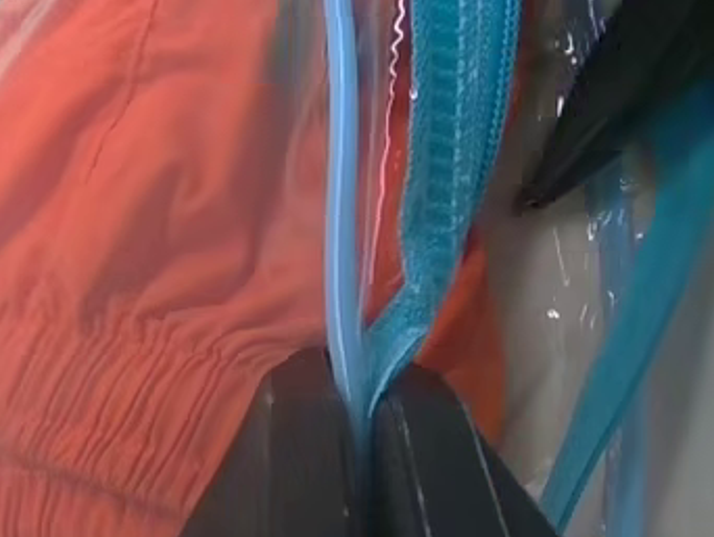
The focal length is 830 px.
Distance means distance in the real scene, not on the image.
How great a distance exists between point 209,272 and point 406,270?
41 millimetres

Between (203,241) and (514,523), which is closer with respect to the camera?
(514,523)

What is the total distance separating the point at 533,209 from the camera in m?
0.18

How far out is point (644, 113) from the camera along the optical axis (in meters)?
0.16

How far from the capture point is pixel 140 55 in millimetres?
151

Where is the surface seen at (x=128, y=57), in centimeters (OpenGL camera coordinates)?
(-4.3, 3.9, -15.2)

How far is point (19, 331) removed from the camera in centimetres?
12.4

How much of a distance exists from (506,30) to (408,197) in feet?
0.08

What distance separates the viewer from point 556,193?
17.3 centimetres

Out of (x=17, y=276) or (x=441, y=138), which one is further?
(x=17, y=276)

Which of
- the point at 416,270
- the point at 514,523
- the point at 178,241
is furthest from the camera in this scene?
the point at 178,241

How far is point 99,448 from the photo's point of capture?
0.11 meters

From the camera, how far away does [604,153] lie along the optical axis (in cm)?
16.7

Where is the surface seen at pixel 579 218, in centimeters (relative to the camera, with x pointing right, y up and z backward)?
(4.7, 1.0, -18.0)

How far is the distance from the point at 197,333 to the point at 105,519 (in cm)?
2.9

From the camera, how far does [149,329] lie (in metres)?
0.12

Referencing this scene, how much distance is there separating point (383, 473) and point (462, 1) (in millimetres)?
55

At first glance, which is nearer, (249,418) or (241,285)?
(249,418)

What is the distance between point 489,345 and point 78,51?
0.10m

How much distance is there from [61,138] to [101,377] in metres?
0.05

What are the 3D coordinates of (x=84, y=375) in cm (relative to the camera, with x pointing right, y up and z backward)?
(-4.0, -1.6, -11.8)

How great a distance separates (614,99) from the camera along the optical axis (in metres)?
0.16

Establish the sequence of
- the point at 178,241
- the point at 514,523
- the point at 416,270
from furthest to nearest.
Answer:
the point at 178,241 → the point at 416,270 → the point at 514,523
